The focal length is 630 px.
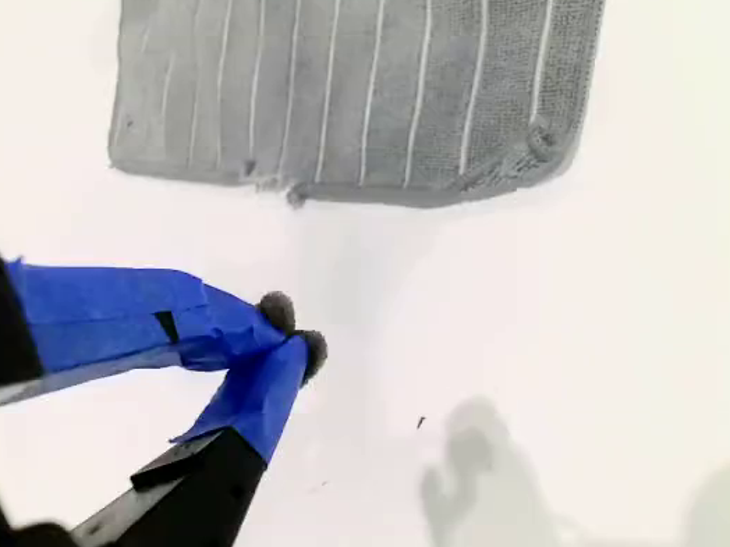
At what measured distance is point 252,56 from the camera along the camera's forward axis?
1.006 feet

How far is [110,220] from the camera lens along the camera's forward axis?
37.0 centimetres

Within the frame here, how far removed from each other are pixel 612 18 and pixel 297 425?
206 millimetres

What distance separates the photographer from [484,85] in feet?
0.770

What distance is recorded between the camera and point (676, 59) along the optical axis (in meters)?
0.200

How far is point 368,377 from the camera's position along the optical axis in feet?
0.875

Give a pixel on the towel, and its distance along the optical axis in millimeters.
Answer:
(353, 71), 269 millimeters

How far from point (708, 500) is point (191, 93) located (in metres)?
0.292

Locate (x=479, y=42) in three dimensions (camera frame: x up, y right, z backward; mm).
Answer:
(85, 42, -236)

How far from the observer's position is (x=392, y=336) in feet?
0.852

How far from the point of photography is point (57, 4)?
0.420 m

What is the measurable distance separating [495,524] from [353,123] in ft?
0.553

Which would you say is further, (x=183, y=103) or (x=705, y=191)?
(x=183, y=103)

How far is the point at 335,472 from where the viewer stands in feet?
0.911

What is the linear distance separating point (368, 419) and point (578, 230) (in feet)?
0.381

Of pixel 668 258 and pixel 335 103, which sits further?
pixel 335 103

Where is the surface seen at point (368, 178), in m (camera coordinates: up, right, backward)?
(0.040, 0.001, -0.264)
